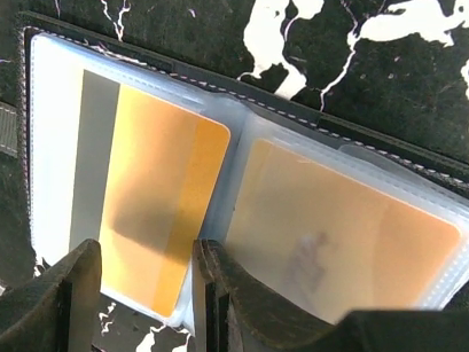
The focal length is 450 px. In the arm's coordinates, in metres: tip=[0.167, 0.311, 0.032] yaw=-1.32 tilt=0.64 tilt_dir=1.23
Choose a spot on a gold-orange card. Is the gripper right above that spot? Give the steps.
Gold-orange card: at (153, 192)
Where the gripper would land: (157, 236)
Gap right in the picture ≈ -0.001 m
Gap up in the picture ≈ 0.018 m
Picture right, in the arm's axes = (cos(yaw), sin(yaw)) = (cos(-1.32), sin(-1.32)) = (0.248, -0.969)
Picture up, in the arm's axes = (-sin(yaw), cos(yaw)) = (0.969, 0.248)
Move = gap right * picture right + gap up * picture up = -0.001 * (0.248, -0.969) + 0.018 * (0.969, 0.248) = (0.017, 0.005) m
Goal = tip + move = (0.167, 0.311) + (0.017, 0.005) = (0.184, 0.316) m
Length of the move = sqrt(0.017^2 + 0.005^2) = 0.018 m
Lined up (within 0.02 m)? 0.018 < 0.02, so yes
